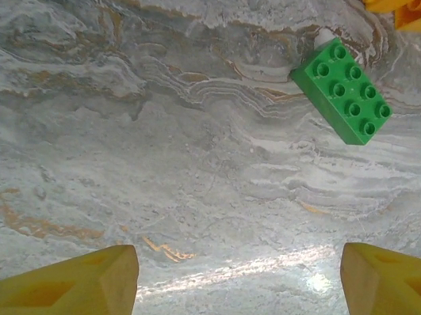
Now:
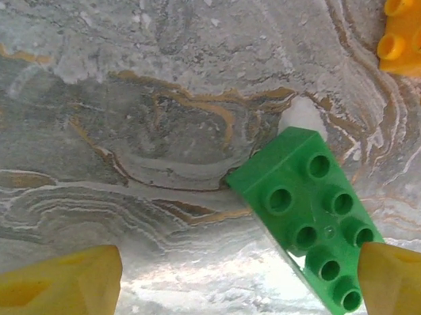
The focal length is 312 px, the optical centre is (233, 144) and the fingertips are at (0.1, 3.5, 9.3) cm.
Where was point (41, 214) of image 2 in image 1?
[203, 95]
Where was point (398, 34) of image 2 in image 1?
out of view
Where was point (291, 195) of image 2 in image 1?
[328, 67]
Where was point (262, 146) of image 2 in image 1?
[307, 57]
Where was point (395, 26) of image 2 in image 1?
out of view
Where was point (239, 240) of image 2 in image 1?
[301, 111]
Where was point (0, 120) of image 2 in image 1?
[182, 48]
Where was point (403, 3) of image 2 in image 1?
out of view
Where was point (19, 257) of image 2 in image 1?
[194, 118]
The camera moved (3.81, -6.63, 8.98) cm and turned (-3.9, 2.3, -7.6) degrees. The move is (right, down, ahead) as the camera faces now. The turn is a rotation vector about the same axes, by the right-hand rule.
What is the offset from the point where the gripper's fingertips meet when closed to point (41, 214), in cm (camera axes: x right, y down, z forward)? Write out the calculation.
Same point in image 1: (203, 95)
Lens distortion: small
With the camera's turn undone = (203, 95) rotated by (3.9, -2.3, 7.6) degrees = (198, 68)
Parallax in x = 198 - 41 = 157 px
Pixels from centre = 198 - 233 = -35 px
Depth = (focal length * move right - pixels from centre * move ahead) / parallax = (312 * 3.81 - (-35) * 8.98) / 157 = (1188.72 - (-314.3)) / 157 = 1503.02 / 157 = 9.6 cm
Right of the camera = (x - centre x) * depth / focal length = (41 - 233) * 9.6 / 312 = -5.9 cm
Down from the camera = (y - centre y) * depth / focal length = (214 - 144) * 9.6 / 312 = 2.2 cm
Offset = (right, down, depth) - fingertips = (-5.9, 2.2, 9.6) - (0.1, 3.5, 9.3) = (-6.0, -1.3, 0.3) cm
Between the fingers? no
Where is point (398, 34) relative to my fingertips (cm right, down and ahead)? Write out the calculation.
Same point in image 1: out of view, so can't triangulate
Depth by eye ≈ 11.4 cm
Right of the camera = (x - centre x) * depth / focal length = (398 - 233) * 11.4 / 312 = 6.0 cm
Down from the camera = (y - centre y) * depth / focal length = (34 - 144) * 11.4 / 312 = -4.0 cm
Offset = (right, down, depth) - fingertips = (6.0, -4.0, 11.4) - (0.1, 3.5, 9.3) = (5.9, -7.5, 2.1) cm
Between the fingers? no
